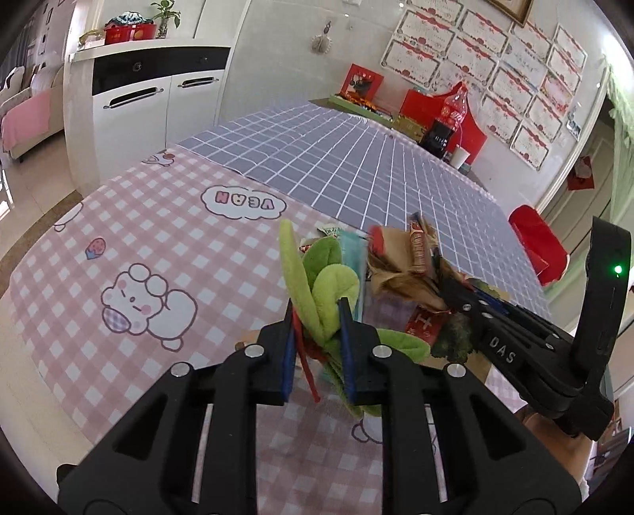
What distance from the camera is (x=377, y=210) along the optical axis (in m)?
0.36

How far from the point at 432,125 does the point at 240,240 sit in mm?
957

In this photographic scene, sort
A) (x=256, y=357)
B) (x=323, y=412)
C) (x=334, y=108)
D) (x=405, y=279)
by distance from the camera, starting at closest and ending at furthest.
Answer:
(x=256, y=357)
(x=323, y=412)
(x=405, y=279)
(x=334, y=108)

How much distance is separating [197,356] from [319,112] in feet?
2.35

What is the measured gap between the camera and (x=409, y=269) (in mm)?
191

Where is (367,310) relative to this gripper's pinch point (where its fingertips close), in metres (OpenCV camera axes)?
(0.046, 0.027, 0.088)

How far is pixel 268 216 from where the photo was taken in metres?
0.26

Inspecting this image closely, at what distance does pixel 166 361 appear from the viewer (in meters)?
0.13

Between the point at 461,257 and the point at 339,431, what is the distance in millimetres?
335

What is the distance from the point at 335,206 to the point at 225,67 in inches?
54.95

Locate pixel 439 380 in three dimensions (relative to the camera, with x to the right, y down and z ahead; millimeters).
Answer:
(40, 45, 64)

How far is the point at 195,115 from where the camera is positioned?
3.701ft

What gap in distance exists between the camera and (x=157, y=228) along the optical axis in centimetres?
19.6

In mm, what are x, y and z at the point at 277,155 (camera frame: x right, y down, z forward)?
(-66, -142, 373)

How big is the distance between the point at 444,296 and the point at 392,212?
8.28 inches

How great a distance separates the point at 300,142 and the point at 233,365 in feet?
1.46

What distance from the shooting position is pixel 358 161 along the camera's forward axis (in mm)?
473

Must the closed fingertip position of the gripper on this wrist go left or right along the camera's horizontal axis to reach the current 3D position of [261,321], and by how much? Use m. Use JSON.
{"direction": "left", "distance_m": 0.043}

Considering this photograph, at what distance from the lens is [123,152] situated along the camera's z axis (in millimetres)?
764

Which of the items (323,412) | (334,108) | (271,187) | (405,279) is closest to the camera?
(323,412)

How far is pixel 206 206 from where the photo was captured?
0.789 ft

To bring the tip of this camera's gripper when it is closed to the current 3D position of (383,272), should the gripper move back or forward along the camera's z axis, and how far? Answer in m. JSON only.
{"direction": "forward", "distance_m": 0.064}

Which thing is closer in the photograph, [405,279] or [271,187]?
[405,279]

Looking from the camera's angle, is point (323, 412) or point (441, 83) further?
point (441, 83)

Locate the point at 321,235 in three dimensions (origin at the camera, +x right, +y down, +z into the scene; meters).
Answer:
(0.003, -0.009, 0.271)

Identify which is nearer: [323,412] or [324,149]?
[323,412]

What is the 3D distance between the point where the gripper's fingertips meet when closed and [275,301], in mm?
73
